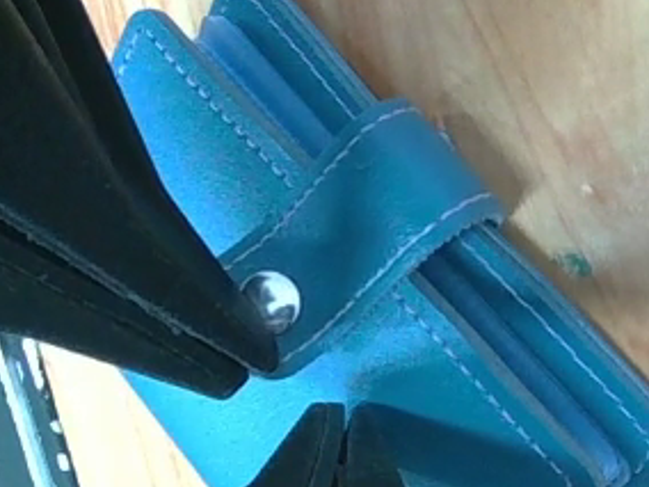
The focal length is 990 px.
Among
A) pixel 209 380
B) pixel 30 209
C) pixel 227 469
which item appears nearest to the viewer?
pixel 30 209

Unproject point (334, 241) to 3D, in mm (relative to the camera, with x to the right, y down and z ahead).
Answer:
(2, 0, 139)

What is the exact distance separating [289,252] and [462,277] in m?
0.03

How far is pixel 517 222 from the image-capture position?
0.460 feet

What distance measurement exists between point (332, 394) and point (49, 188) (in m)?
0.07

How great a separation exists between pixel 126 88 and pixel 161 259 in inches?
2.31

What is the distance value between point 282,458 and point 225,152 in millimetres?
54

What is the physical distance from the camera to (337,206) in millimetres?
139

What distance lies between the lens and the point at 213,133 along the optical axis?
6.03 inches

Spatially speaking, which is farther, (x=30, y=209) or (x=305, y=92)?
(x=305, y=92)

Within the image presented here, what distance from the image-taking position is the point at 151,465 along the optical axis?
0.735 feet

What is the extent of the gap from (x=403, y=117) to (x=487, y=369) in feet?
0.12

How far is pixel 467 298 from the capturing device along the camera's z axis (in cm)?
13.9

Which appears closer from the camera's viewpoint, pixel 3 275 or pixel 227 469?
pixel 3 275

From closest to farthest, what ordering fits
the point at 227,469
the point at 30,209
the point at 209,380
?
the point at 30,209 < the point at 209,380 < the point at 227,469

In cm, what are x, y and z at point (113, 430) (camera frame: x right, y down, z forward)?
(-4.9, 4.4, 23.2)

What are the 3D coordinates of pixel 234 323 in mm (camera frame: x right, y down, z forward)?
(-11, 10, 128)

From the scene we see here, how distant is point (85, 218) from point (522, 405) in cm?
6.2

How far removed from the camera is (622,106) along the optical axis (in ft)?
0.41

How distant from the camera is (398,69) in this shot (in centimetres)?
14.9

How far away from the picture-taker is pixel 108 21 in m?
0.20

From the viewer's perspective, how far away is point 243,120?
0.15 meters

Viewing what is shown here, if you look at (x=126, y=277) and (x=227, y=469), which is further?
(x=227, y=469)
